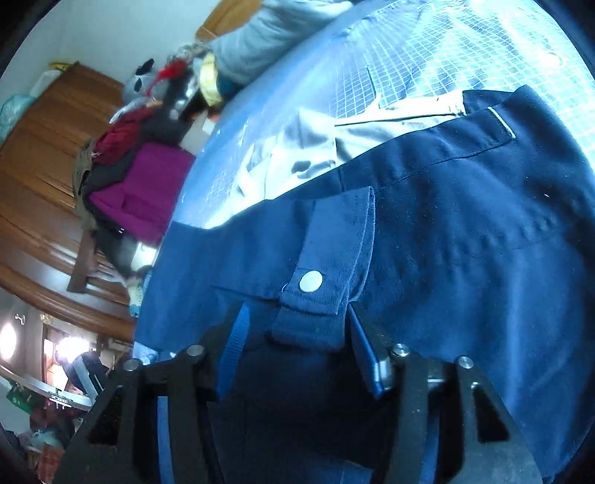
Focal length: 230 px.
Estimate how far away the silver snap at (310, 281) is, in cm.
13.8
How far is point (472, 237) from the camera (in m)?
0.09
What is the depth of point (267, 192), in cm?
26.6
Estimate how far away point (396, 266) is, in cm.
11.6
